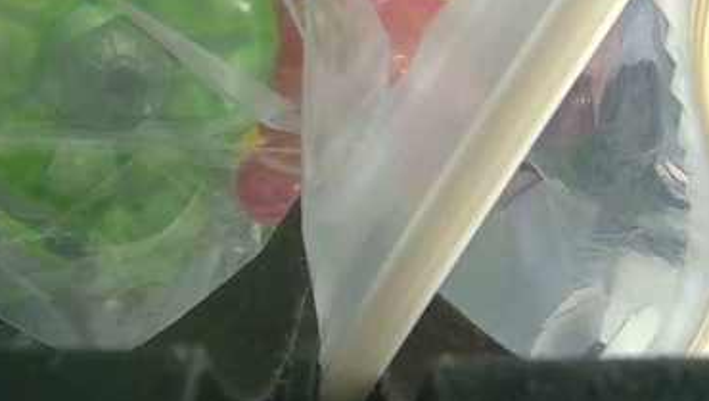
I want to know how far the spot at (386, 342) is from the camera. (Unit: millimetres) 83mm
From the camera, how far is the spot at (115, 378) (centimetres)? 3cm
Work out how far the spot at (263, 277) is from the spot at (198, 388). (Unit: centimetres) 6cm
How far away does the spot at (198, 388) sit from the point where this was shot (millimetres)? 40mm
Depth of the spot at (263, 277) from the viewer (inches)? 4in
